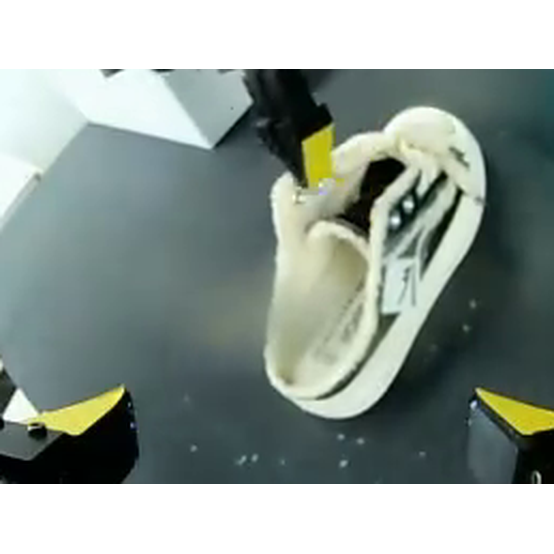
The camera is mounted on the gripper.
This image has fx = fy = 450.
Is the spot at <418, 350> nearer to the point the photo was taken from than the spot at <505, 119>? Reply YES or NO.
YES
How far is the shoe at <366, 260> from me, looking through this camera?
0.279 m, roughly.
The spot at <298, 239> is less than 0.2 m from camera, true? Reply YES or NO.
NO
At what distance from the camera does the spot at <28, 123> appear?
The depth is 1.404 m.
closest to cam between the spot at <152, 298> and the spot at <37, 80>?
It's the spot at <152, 298>.
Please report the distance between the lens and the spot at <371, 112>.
It's 0.445 m away.
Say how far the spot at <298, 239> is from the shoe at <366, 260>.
My estimate is 0.047 m.
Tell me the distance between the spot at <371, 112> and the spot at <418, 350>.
It's about 0.267 m.
